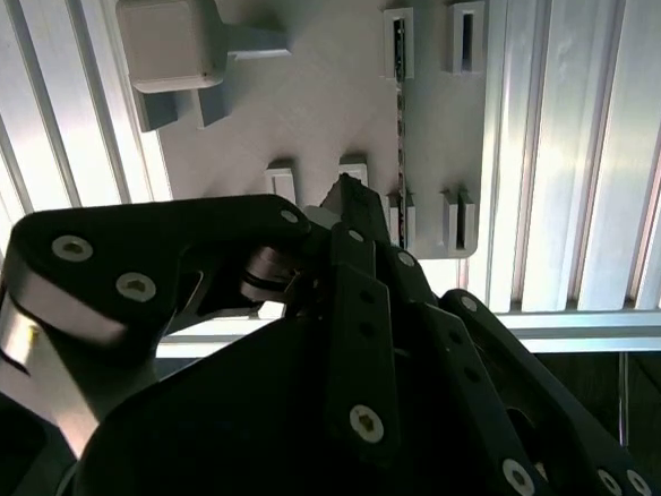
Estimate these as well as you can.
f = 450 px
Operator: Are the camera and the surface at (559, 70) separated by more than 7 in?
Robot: Yes
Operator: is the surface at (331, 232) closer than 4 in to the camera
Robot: No
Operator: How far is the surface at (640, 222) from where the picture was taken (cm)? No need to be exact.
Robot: Around 30 cm.
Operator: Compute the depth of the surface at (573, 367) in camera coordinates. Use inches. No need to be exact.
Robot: Somewhere near 49 in.
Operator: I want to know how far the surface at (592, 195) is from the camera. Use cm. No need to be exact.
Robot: The surface at (592, 195) sits about 29 cm away.
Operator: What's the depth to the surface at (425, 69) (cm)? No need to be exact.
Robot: It's about 26 cm away.
